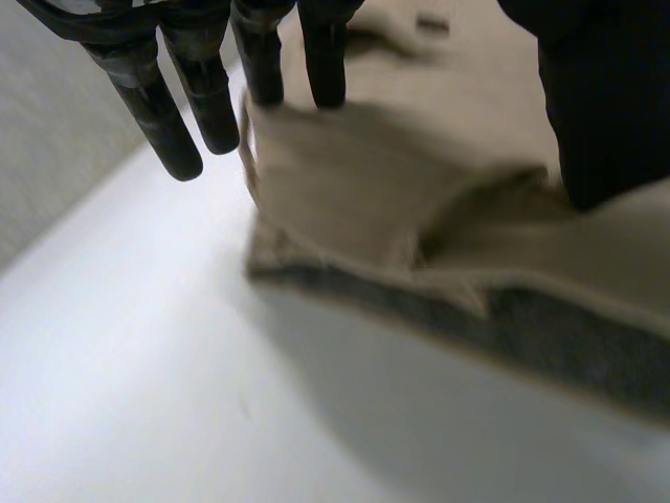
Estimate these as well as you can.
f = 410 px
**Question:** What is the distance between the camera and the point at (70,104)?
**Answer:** 522 mm.

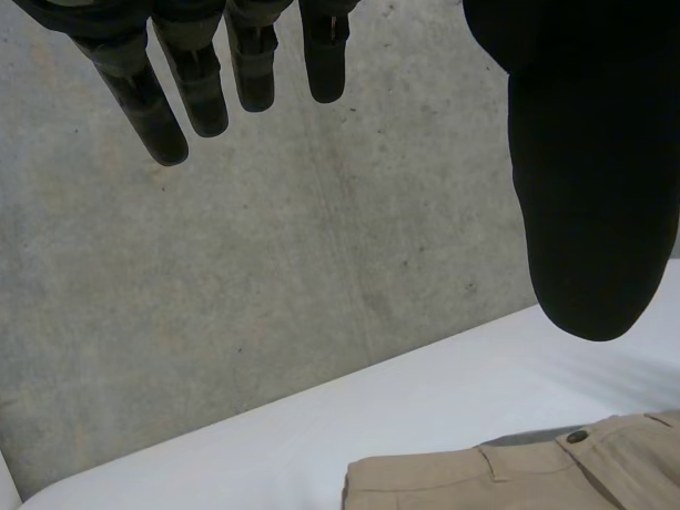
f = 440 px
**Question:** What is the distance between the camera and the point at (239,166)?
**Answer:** 682 mm.

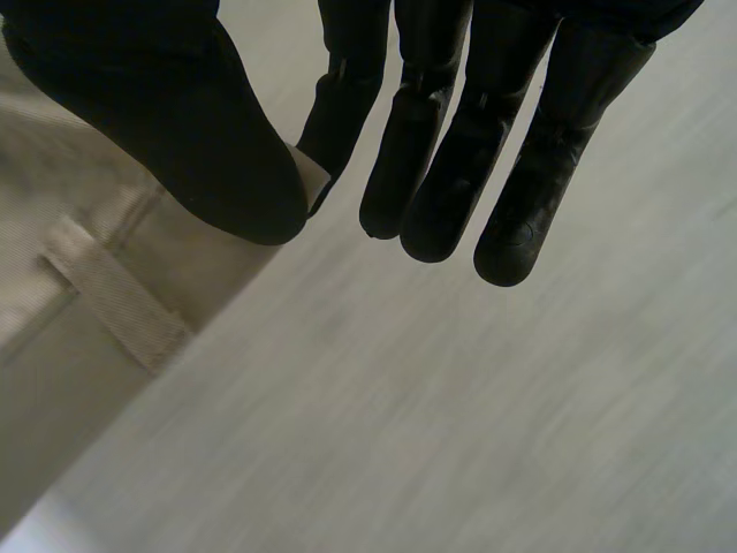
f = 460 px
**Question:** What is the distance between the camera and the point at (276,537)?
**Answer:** 518 mm.

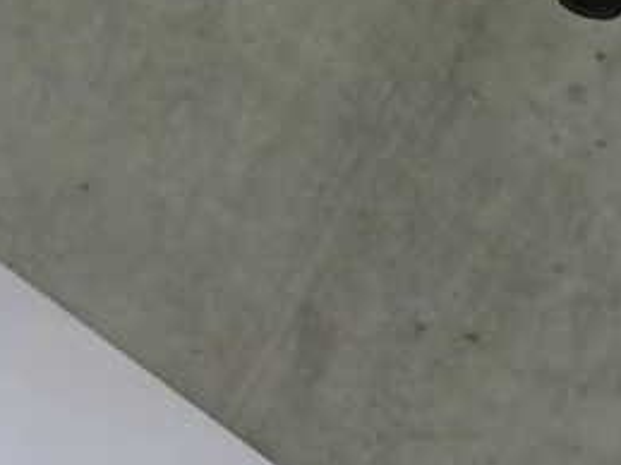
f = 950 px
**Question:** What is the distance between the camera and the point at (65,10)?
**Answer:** 815 mm.

